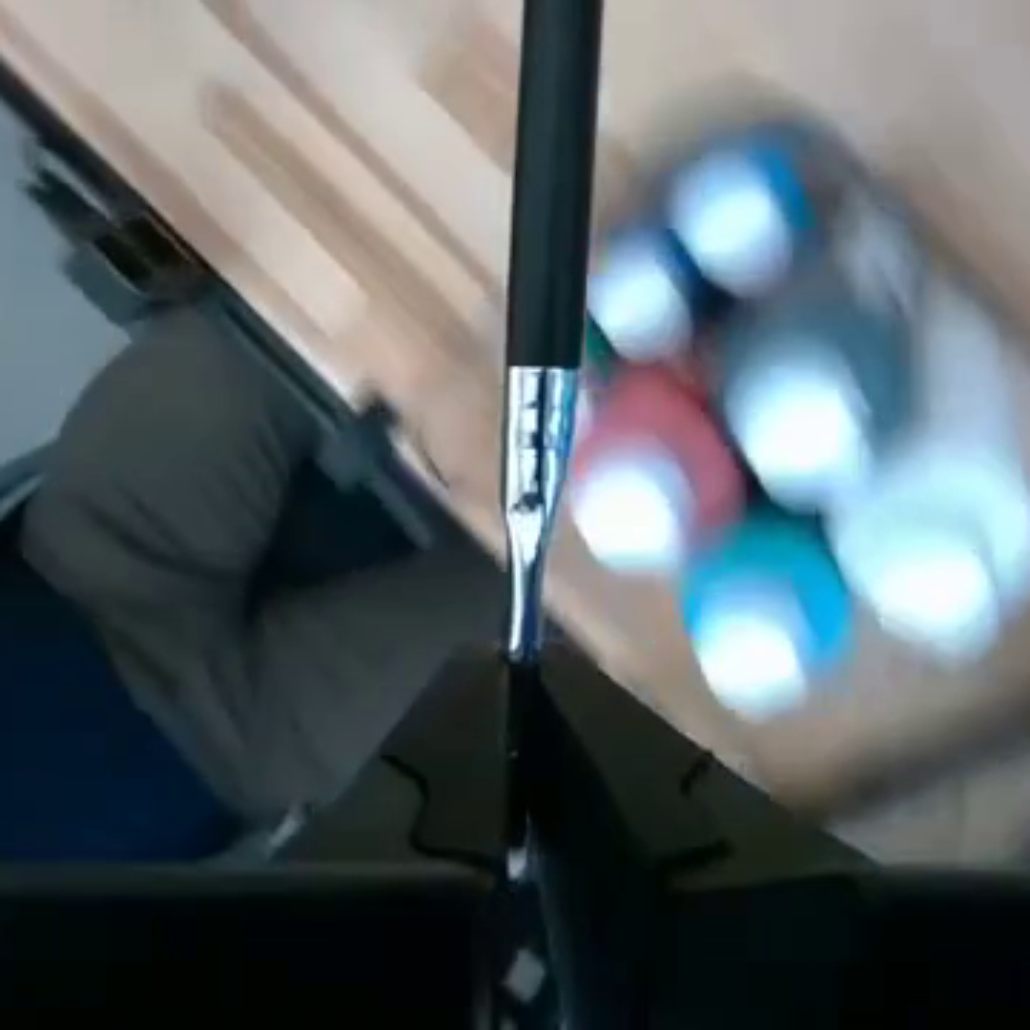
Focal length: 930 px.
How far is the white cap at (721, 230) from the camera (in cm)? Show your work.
Real size ≈ 3.1 cm
Edge pixels: (687, 248), (782, 201)
Apparent size = √((782 − 687)² + (248 − 201)²) = 106 px
Distance = focal length × real size ÷ apparent size = 930 × 3.1 ÷ 106 = 27.2 cm
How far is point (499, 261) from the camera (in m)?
0.403
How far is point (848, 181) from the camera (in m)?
0.334
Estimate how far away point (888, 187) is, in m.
0.330
